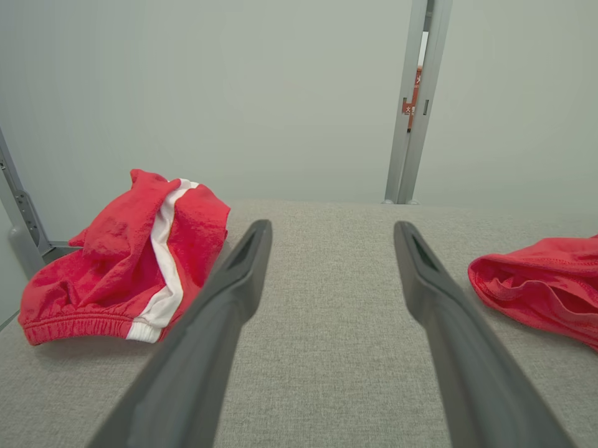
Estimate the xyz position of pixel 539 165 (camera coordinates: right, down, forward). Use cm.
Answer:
(61.7, -14.9, 72.0)

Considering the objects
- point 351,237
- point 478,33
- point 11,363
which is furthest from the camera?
point 478,33

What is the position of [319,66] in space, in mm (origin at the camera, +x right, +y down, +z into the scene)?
(45, -346, 651)

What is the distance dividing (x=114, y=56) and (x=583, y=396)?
0.910 m

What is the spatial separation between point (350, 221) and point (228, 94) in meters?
0.453

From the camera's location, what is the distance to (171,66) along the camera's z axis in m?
0.670

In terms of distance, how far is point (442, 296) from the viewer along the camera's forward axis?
0.246 ft

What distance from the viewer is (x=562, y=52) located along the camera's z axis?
59.6 cm

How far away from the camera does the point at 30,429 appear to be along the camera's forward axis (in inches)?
8.10

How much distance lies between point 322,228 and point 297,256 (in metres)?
0.073

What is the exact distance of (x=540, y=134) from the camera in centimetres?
68.3

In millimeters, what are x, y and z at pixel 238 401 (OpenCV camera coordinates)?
(-42, 123, 217)

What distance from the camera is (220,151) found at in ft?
2.478

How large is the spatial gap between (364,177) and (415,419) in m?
0.625

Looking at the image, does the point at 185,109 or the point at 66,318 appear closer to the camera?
the point at 66,318

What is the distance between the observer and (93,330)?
230 mm

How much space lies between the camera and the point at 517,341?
0.797 feet

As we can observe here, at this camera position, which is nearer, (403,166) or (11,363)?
(11,363)

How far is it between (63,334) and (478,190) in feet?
2.798

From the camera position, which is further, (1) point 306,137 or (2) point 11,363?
(1) point 306,137

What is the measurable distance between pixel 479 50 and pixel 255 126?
1.726 ft

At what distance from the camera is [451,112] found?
67.8cm

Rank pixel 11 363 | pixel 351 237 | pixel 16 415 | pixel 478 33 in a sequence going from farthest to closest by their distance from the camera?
1. pixel 478 33
2. pixel 351 237
3. pixel 11 363
4. pixel 16 415
